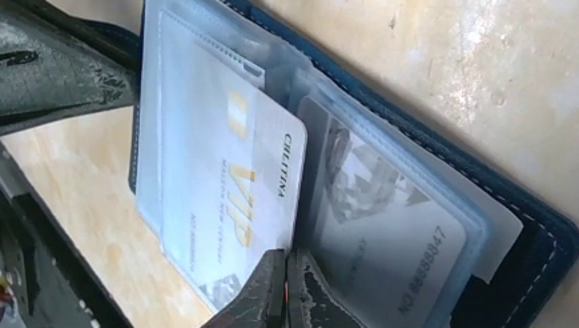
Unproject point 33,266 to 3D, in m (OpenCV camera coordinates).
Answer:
(-0.181, 0.073, 0.410)

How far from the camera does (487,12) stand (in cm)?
10.7

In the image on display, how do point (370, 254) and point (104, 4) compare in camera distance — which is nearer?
point (370, 254)

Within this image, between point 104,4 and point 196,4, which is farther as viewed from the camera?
point 104,4

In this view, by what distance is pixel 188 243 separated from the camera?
19.3cm

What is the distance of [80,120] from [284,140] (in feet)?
0.578

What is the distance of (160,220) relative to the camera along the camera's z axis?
20.8cm

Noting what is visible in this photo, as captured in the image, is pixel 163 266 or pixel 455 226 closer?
pixel 455 226

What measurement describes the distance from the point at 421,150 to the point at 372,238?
0.94 inches

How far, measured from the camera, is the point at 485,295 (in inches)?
4.47

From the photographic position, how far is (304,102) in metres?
0.140

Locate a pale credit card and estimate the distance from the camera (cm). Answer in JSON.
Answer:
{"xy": [225, 191], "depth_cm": 16.8}

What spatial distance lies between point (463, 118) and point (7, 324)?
533 mm

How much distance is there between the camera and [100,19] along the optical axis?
0.793 feet

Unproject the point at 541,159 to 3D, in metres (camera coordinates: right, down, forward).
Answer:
(0.047, -0.001, 0.105)

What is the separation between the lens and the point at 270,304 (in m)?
0.103

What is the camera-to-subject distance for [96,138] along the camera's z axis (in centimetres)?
27.4

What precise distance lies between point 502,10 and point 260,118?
0.216 feet
